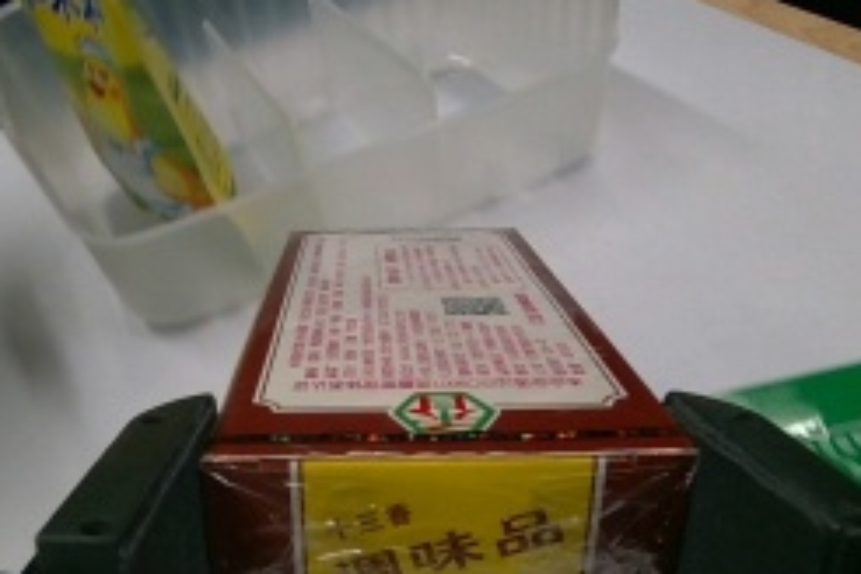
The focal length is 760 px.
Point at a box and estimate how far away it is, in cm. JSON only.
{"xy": [449, 460], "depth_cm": 8.2}
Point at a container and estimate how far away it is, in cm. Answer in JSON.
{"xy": [397, 89], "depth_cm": 32.0}
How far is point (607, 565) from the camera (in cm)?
8.8
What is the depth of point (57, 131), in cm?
31.9
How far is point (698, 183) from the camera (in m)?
0.315
